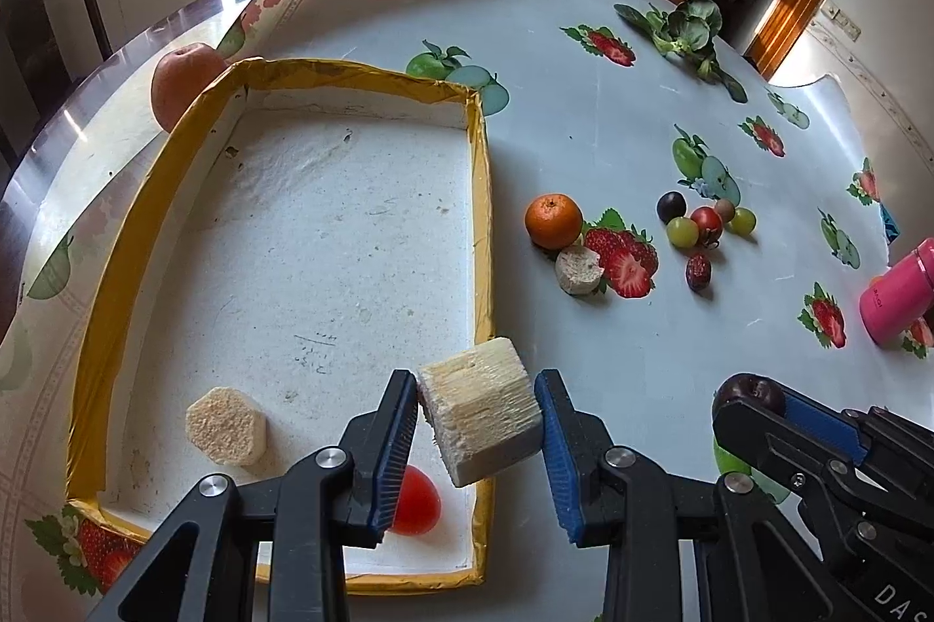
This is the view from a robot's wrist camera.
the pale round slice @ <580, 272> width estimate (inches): 1
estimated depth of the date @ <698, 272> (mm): 257
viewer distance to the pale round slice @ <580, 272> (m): 0.23
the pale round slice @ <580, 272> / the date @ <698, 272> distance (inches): 4
